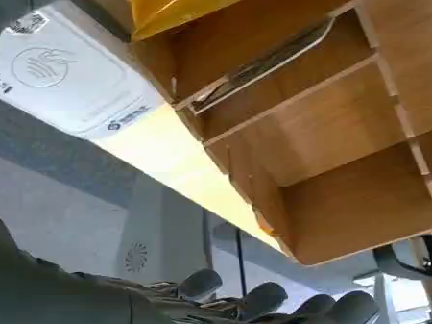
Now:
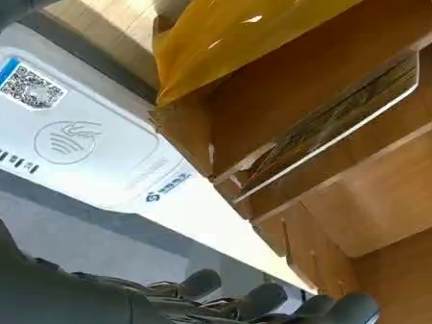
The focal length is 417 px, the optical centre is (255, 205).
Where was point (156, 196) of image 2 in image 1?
[117, 125]
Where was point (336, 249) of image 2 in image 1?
[269, 177]
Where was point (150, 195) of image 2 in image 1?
[111, 124]
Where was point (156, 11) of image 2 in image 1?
out of view
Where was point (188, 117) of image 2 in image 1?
[157, 52]
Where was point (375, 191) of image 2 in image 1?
[303, 131]
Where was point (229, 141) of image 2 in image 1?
[189, 75]
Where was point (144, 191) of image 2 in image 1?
[106, 120]
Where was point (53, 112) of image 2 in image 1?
[33, 38]
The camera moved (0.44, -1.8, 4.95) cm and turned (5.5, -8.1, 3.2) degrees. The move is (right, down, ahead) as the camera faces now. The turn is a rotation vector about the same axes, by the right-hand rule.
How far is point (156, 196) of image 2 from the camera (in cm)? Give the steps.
Same point in image 1: (117, 125)
Lens distortion: small
With the camera's turn undone = (117, 125) rotated by (-5.5, 8.1, -3.2) degrees = (178, 174)
Parallax in x = 178 - 156 = 22 px
Pixels from centre = 178 - 255 = -77 px
Depth = (focal length * move right - pixels from centre * move ahead) / parallax = (417 * 0.44 - (-77) * 4.95) / 22 = (183.48 - (-381.15)) / 22 = 564.63 / 22 = 25.7 cm
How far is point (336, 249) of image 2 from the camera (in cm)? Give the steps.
Same point in image 1: (269, 177)
Lens distortion: small
With the camera's turn undone = (269, 177) rotated by (-5.5, 8.1, -3.2) degrees = (328, 215)
Parallax in y = 215 - 249 = -34 px
Pixels from centre = 215 - 205 = 10 px
Depth = (focal length * move down - pixels from centre * move ahead) / parallax = (417 * (-1.8) - 10 * 4.95) / (-34) = (-750.6 - 49.5) / (-34) = -800.1 / (-34) = 23.5 cm
